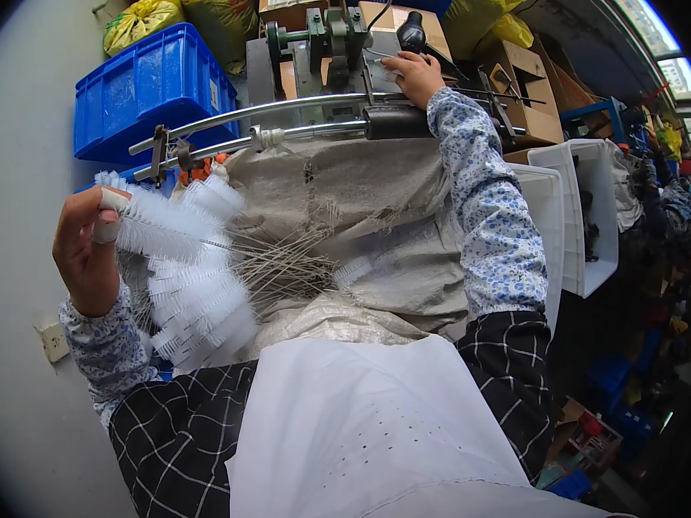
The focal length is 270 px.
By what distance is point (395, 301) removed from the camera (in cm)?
46.0

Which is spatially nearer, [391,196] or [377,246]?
[391,196]

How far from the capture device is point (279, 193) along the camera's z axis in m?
0.43

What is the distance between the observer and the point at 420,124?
32.4 centimetres

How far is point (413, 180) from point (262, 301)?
34.0 centimetres

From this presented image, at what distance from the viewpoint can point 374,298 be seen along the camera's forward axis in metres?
0.45

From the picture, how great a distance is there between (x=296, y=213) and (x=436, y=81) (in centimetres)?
30.7

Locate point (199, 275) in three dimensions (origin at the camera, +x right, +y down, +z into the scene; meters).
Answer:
(-0.169, 0.019, 0.275)

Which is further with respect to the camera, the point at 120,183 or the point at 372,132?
the point at 120,183

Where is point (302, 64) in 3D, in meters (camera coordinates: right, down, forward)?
(-0.074, -0.358, 0.386)

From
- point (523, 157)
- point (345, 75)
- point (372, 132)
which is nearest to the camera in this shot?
point (372, 132)

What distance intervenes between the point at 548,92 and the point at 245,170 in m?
1.42

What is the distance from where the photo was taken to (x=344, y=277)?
1.629ft

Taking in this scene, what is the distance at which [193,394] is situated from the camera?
233 mm

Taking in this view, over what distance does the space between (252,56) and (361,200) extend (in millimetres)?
374

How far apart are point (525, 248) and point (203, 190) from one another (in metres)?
0.39

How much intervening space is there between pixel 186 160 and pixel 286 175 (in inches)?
6.84

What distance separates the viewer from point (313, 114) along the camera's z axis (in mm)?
410

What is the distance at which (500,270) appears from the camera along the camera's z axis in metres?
0.24

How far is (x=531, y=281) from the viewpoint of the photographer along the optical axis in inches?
8.71

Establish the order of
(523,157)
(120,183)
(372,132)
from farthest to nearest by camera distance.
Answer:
(523,157), (120,183), (372,132)

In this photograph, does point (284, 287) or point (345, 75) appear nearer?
point (345, 75)

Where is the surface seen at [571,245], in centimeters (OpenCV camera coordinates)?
(84.1, -5.5, 72.0)
